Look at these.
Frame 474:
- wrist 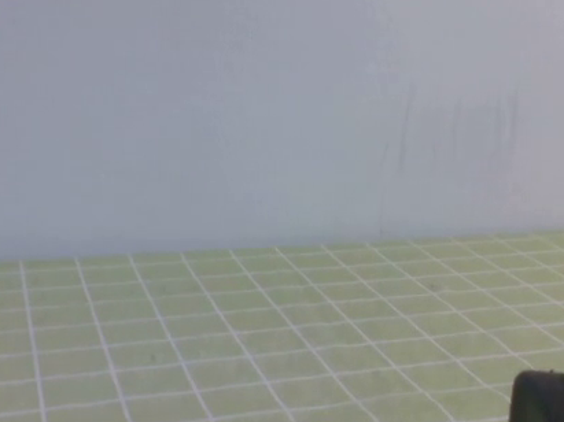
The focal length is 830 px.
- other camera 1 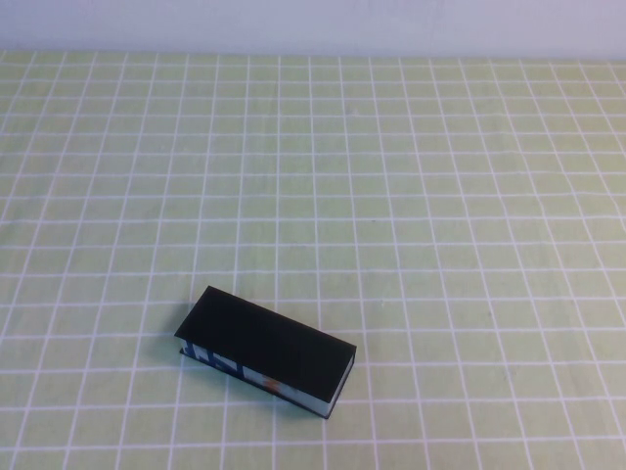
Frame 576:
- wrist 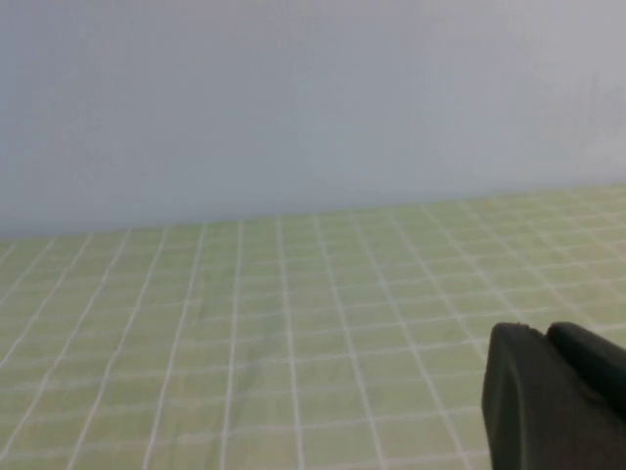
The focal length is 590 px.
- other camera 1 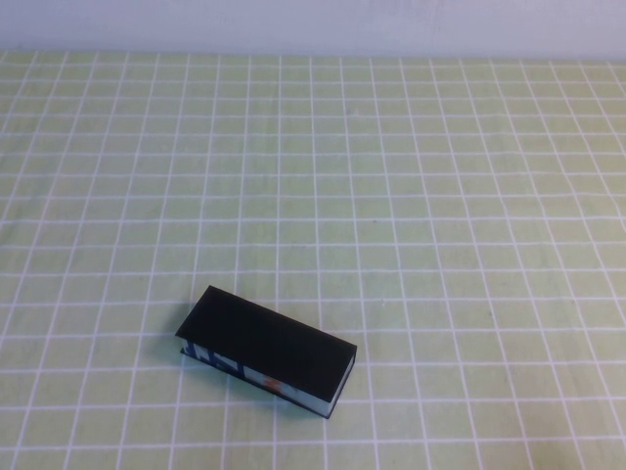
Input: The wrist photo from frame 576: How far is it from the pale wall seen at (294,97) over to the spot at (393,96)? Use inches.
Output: 4.7
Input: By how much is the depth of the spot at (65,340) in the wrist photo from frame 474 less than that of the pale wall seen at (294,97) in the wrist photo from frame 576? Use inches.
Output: 4.5
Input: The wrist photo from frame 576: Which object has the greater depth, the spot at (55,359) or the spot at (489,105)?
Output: spot at (489,105)
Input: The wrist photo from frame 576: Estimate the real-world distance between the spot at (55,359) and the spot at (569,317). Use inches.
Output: 16.5
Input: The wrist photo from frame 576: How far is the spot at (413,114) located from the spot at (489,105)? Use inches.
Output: 3.8
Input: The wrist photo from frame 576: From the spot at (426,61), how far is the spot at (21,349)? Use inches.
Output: 20.9
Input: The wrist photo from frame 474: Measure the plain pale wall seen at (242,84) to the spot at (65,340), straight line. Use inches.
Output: 11.3
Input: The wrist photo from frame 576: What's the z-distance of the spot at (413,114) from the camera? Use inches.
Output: 28.9
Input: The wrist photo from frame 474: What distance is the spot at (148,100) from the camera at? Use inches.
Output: 28.8
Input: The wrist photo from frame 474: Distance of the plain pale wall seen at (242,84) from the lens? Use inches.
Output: 29.6
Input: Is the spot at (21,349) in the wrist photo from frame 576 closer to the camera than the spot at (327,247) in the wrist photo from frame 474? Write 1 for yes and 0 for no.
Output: 1
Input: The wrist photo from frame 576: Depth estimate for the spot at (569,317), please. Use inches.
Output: 18.8
